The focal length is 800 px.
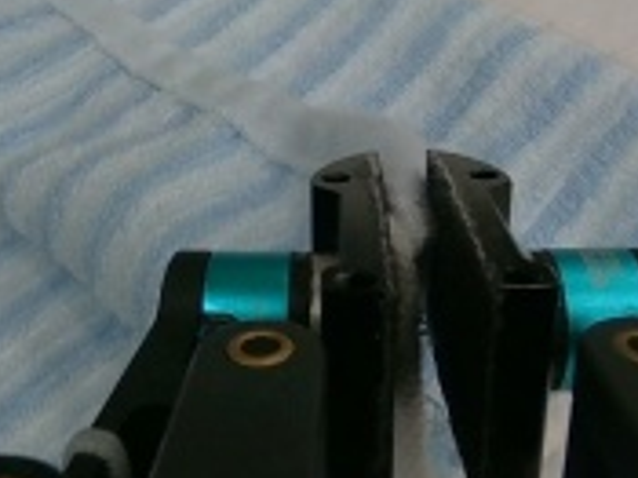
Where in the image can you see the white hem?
(410, 209)

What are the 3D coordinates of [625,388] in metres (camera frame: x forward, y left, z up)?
(0.064, -0.024, -0.012)

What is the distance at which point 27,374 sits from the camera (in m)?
0.164

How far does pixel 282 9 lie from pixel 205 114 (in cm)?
4.9

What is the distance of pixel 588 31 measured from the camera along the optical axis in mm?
212

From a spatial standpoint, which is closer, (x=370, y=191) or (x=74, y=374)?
(x=370, y=191)

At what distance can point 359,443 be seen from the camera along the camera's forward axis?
0.262 feet

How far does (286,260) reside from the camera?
0.280ft

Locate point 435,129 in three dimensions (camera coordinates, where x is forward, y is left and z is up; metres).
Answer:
(0.185, -0.027, 0.026)

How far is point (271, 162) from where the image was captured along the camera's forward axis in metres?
0.174

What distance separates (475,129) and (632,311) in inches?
4.32

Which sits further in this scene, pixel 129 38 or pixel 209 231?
pixel 129 38

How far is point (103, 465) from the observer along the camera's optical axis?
6.1 cm

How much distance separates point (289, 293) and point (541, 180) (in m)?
0.105

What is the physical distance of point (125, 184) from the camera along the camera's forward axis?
0.561 feet

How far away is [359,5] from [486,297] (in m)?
0.152

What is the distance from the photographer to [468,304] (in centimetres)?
8.3

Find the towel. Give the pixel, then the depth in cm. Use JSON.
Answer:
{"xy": [56, 85], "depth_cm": 20.4}
